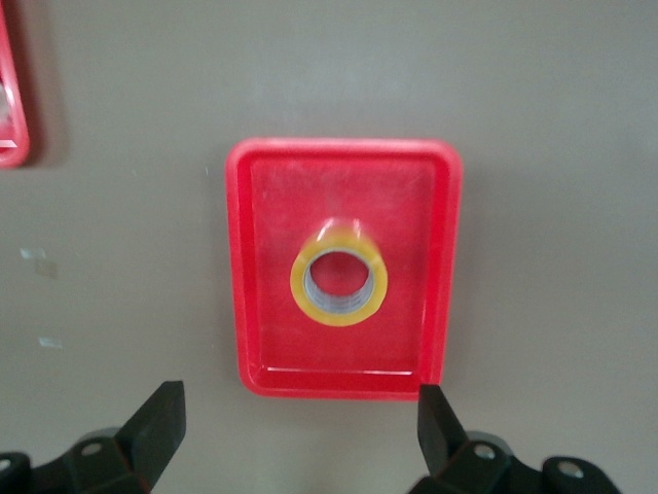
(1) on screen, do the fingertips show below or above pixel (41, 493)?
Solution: Above
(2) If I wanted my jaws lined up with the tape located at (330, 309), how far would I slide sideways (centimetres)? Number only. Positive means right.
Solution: 1.2
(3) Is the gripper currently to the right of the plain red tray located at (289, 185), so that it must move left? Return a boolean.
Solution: True
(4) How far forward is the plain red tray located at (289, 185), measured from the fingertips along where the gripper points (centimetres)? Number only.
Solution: 32.9
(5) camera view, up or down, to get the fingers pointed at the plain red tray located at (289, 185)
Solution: up
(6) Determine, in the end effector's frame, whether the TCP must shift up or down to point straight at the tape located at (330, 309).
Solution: down
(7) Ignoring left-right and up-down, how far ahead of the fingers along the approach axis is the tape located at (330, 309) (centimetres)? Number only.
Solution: 31.4
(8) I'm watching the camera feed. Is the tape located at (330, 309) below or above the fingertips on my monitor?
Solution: Above
